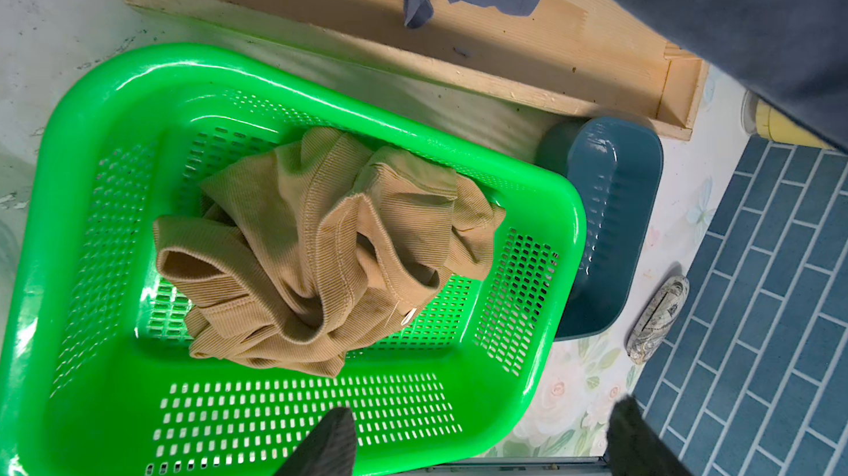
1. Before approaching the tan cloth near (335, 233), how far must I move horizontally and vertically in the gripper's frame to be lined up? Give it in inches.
Left by 3.7in and down by 2.0in
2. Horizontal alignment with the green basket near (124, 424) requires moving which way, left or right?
Left
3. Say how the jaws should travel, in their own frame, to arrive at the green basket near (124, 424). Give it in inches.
Left by 9.1in, down by 6.0in and forward by 3.9in
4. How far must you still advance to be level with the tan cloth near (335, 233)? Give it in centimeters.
15.4cm
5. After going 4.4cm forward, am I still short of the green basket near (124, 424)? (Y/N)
Y
